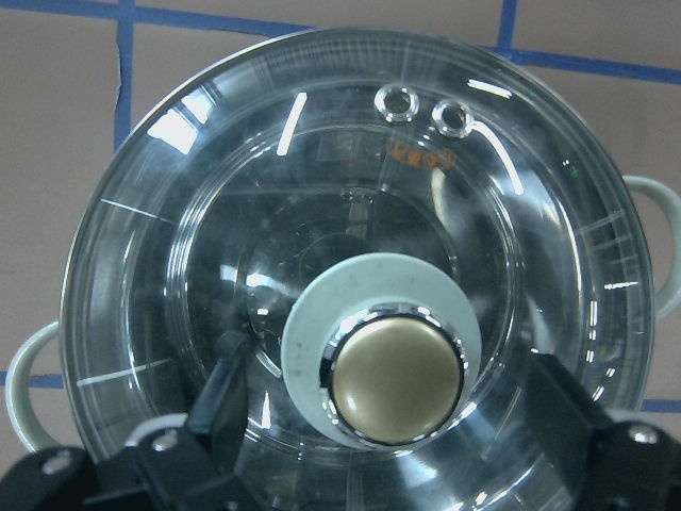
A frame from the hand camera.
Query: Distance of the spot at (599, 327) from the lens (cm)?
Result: The camera is 19.0 centimeters from the spot at (599, 327).
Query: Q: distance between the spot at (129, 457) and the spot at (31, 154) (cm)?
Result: About 27.9 centimeters, straight-line.
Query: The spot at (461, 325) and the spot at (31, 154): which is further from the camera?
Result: The farther one is the spot at (31, 154).
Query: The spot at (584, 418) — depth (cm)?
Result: 11.1 centimeters.
